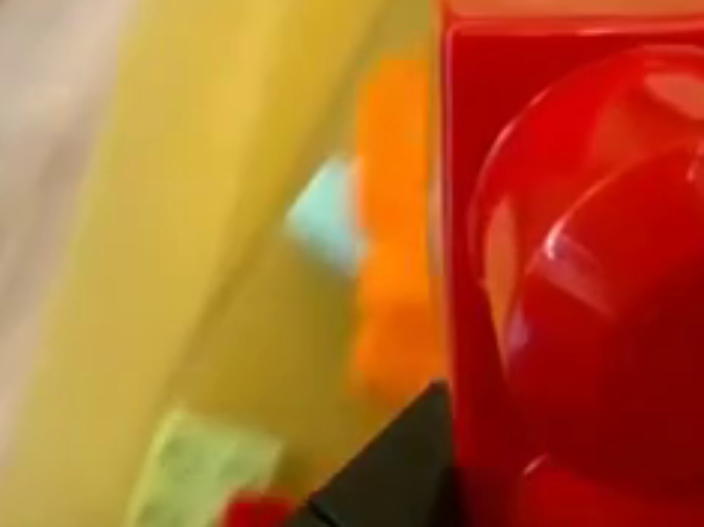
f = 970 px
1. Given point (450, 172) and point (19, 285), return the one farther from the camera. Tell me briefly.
point (19, 285)
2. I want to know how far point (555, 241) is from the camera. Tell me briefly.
I'd say 6.3 cm.
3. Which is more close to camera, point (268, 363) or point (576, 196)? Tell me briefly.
Should be point (576, 196).
